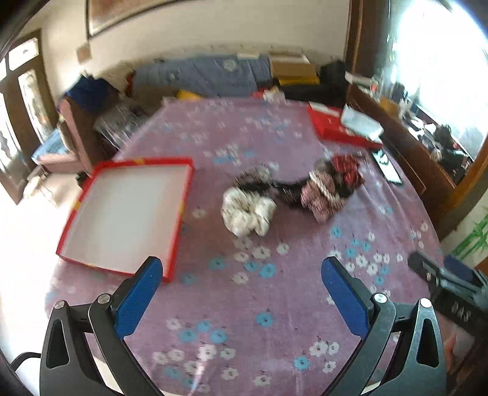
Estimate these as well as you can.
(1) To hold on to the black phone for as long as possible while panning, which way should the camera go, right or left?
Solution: right
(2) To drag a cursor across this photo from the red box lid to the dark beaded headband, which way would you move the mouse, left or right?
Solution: left
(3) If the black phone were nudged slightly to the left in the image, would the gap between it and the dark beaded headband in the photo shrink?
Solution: yes
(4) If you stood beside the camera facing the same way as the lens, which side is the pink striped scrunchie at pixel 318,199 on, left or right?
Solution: right
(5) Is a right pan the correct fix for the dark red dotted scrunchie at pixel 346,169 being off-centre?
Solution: yes
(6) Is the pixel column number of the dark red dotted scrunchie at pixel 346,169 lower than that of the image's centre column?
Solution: no
